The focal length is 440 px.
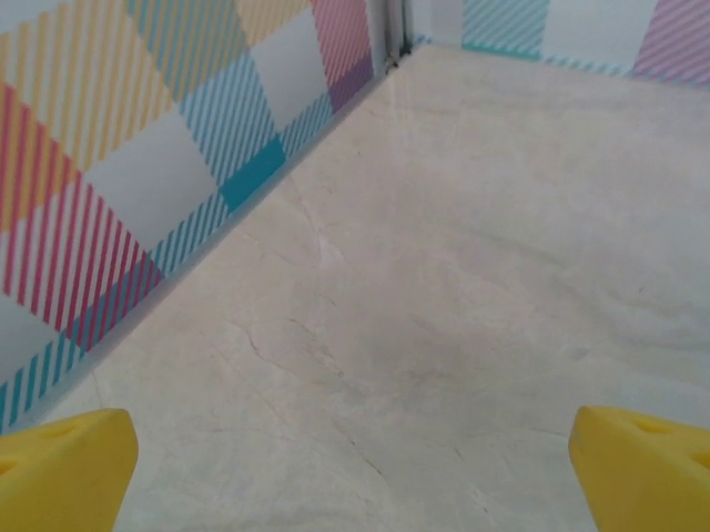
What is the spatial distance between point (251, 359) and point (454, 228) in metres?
0.17

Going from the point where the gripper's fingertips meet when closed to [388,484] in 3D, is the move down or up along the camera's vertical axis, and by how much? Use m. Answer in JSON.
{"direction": "down", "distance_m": 0.074}

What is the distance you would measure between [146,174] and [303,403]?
0.22 meters

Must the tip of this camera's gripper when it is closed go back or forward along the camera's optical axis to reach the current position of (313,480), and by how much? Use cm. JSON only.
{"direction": "forward", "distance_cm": 13.1}

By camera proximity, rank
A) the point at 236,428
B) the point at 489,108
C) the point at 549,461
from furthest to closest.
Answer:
the point at 489,108
the point at 236,428
the point at 549,461

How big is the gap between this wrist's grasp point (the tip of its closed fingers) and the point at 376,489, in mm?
146

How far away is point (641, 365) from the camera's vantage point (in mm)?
233

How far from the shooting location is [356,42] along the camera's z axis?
49.0 cm

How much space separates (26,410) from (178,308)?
14.4 cm

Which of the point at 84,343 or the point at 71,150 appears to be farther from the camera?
the point at 84,343

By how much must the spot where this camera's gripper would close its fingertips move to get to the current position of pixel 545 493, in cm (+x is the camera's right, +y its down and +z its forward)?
(9.2, 7.2, 11.1)

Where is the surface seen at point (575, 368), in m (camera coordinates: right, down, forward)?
(0.124, 0.056, 0.237)

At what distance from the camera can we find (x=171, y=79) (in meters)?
0.32

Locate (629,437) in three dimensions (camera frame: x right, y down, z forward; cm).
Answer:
(4.9, 3.0, 7.5)

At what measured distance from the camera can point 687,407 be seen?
8.54 inches

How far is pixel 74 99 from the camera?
0.27m

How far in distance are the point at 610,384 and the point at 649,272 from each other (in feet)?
0.27

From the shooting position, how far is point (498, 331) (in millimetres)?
258

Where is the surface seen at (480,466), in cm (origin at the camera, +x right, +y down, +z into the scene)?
(6.6, 9.9, 21.6)

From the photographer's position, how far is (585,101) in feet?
1.23

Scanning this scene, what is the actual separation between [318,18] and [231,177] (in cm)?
18.2

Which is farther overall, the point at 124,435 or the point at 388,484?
the point at 388,484

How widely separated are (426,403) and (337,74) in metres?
0.38

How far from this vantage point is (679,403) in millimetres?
218

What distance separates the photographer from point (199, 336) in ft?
0.95

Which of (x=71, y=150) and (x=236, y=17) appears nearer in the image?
(x=71, y=150)

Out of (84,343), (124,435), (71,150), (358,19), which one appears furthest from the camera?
(358,19)
